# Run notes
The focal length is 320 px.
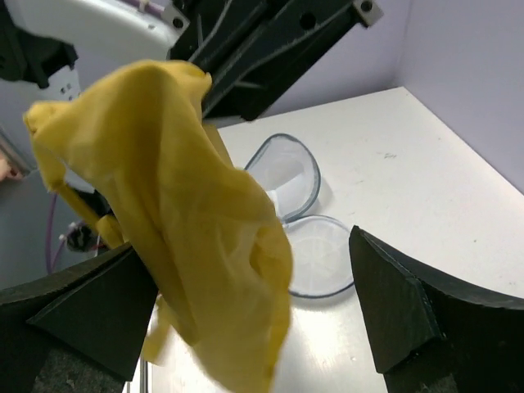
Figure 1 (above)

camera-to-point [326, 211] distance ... 61.8 cm
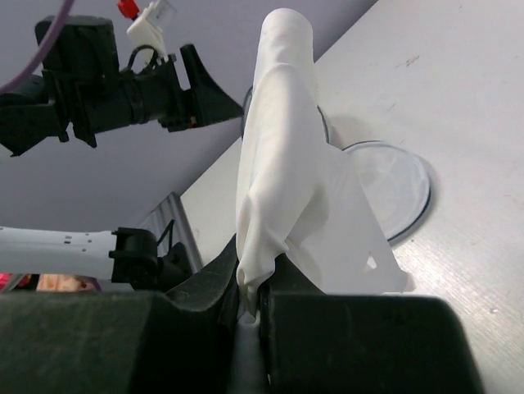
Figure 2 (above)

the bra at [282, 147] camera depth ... 10.4 cm
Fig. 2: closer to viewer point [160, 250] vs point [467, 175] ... point [467, 175]
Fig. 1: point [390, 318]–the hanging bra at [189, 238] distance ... 6.9 cm
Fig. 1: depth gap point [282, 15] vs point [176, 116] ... 4.6 cm
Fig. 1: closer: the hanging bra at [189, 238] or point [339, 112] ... the hanging bra at [189, 238]
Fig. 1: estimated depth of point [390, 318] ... 9.8 cm
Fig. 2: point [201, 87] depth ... 40.7 cm
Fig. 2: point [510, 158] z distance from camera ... 37.1 cm
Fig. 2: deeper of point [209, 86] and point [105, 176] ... point [105, 176]
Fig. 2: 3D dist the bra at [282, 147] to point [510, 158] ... 38.6 cm
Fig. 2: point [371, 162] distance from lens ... 46.5 cm
